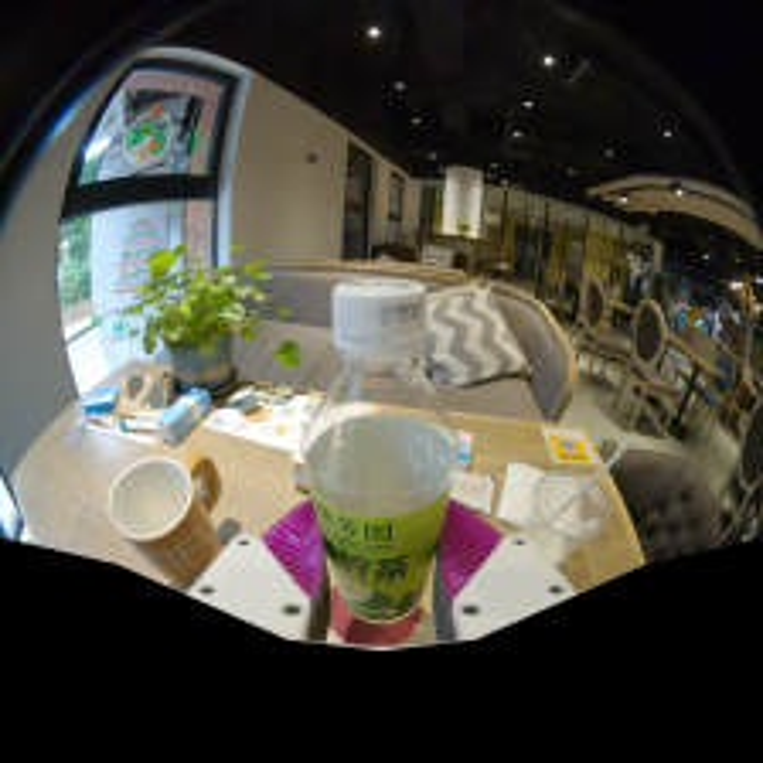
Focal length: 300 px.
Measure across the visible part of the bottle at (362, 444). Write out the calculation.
Actual size ≈ 4.6 cm
Endpoints: (307, 433), (453, 464)
Size in the image = sqrt((453 - 307)^2 + (464 - 433)^2) = 149 px
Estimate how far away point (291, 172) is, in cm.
193.6
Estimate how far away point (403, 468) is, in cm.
8.2
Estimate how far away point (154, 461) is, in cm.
19.2
